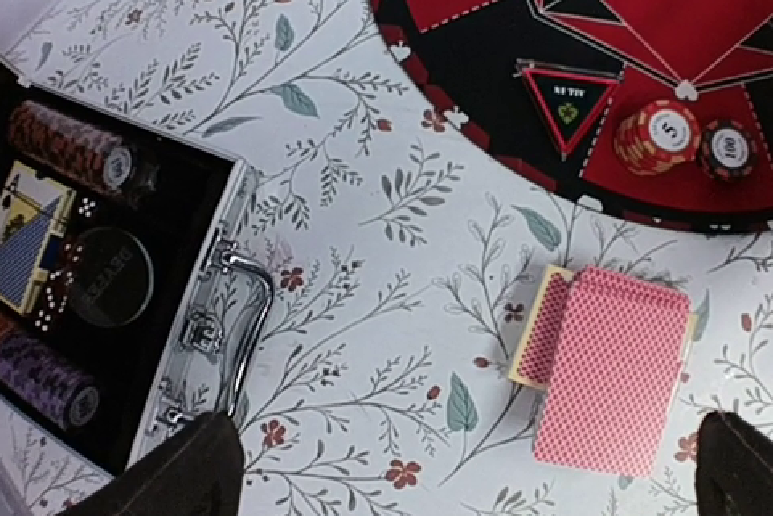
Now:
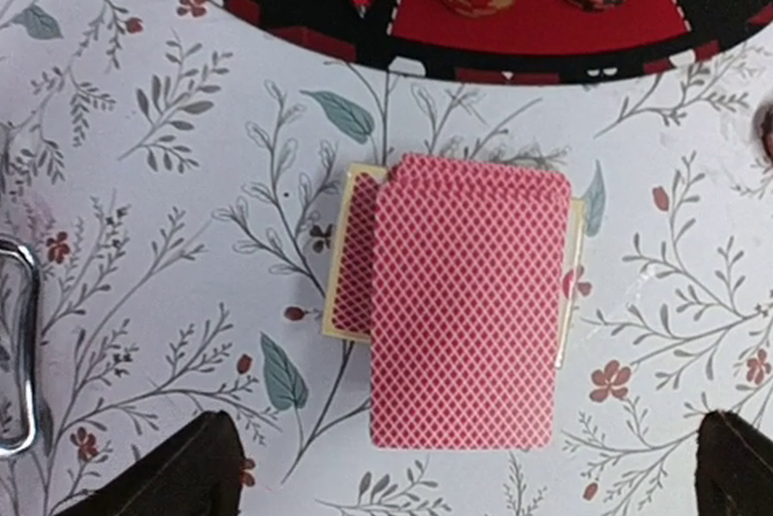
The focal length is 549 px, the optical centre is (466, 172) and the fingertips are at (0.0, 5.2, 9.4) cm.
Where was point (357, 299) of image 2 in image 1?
[538, 358]
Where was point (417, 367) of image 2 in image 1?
[575, 408]
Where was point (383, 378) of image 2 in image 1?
[551, 412]
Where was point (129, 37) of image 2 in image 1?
[379, 133]
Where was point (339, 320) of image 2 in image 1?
[522, 370]
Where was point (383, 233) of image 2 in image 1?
[570, 315]
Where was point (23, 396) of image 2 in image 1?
[225, 384]
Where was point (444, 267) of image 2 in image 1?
[606, 345]
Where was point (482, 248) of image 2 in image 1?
[632, 336]
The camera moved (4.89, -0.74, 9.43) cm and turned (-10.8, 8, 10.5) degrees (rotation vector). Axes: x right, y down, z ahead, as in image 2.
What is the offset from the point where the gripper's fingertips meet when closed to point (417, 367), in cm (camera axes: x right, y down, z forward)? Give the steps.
In image 1: (575, 408)
Lens distortion: too large to triangulate
Depth by eye ≈ 17.4 cm
Right of the camera ≈ -1.6 cm
Down from the camera ≈ 6.5 cm
From the fingertips = (right, down, depth) - fingertips = (-1.6, 6.5, 17.4) - (0.0, 5.2, 9.4) = (-1.6, 1.3, 8.0) cm
Between the fingers? no
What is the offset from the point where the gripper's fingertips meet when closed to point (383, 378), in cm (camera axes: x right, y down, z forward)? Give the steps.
In image 1: (551, 412)
Lens distortion: too large to triangulate
Depth by eye ≈ 17.3 cm
Right of the camera ≈ -2.8 cm
Down from the camera ≈ 6.9 cm
From the fingertips = (right, down, depth) - fingertips = (-2.8, 6.9, 17.3) - (0.0, 5.2, 9.4) = (-2.8, 1.7, 7.9) cm
Between the fingers? no
